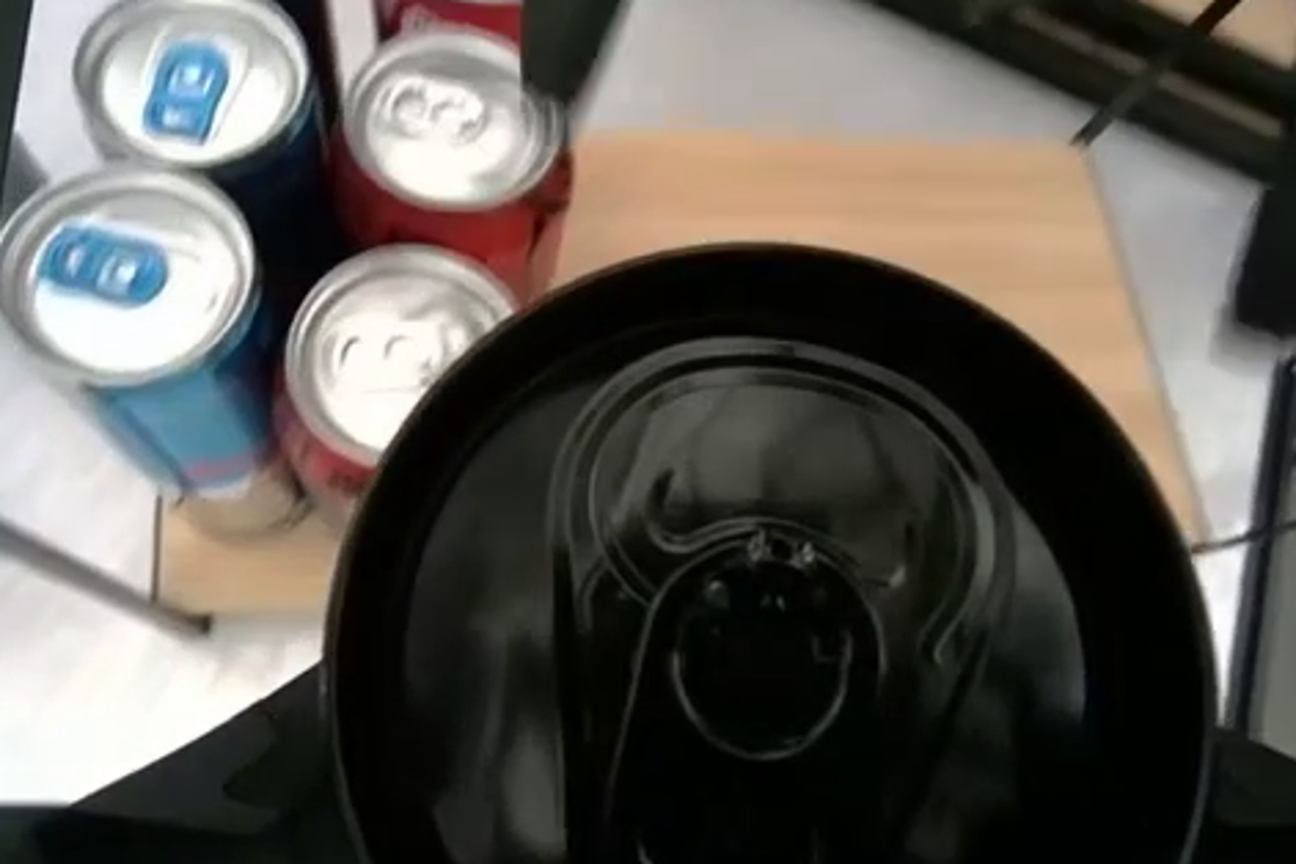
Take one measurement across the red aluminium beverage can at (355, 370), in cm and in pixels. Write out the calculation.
Actual size: about 5.9 cm
Endpoints: (289, 456), (447, 254)
Apparent size = sqrt((447 - 289)^2 + (456 - 254)^2) = 256 px
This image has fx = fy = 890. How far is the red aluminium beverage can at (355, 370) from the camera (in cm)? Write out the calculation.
Distance = focal length * actual size / apparent size = 890 * 5.9 / 256 = 20.5 cm
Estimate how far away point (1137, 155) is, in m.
0.477
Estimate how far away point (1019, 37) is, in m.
0.474
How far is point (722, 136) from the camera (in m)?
0.384
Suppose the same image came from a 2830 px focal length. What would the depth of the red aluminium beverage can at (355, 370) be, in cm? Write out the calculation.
Distance = focal length * actual size / apparent size = 2830 * 5.9 / 256 = 65.2 cm
